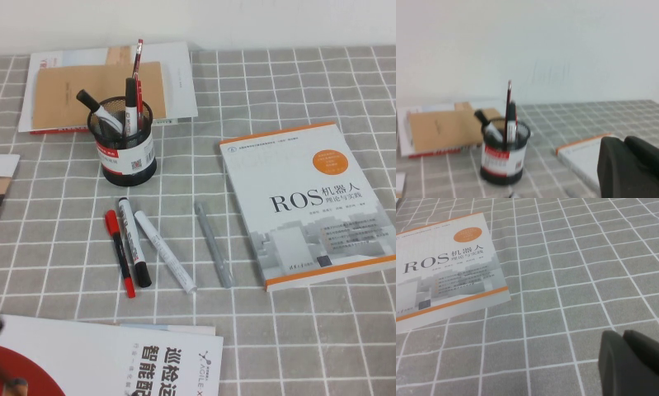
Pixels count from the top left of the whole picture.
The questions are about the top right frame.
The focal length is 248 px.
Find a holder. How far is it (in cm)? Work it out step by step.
Location: (503, 158)
Edge pixels: (481, 152), (525, 153)
Size in the image = √((525 − 481)² + (153 − 152)²) = 44 px
Physical size ≈ 7.8 cm
Depth = focal length × physical size ÷ size in the image = 248 × 7.8 ÷ 44 = 44.0 cm
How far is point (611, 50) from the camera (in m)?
0.803
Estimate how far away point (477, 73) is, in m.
0.692
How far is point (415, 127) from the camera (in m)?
0.542
